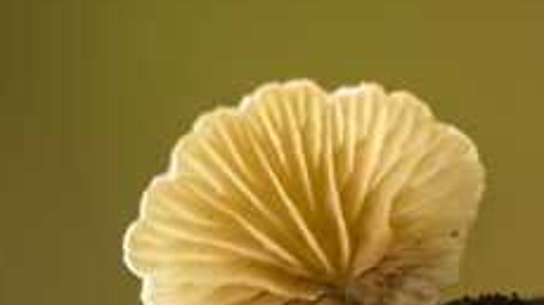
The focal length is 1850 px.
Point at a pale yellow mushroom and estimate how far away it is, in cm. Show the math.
Position in the image: (301, 223)
Edges: (145, 299), (471, 143)
Size in the image = √((471 − 145)² + (299 − 143)²) = 361 px
True size ≈ 1.5 cm
Distance from the camera = focal length × true size ÷ size in the image = 1850 × 1.5 ÷ 361 = 7.7 cm
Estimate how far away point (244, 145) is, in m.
0.075
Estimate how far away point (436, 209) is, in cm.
7.8
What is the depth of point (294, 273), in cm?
7.7
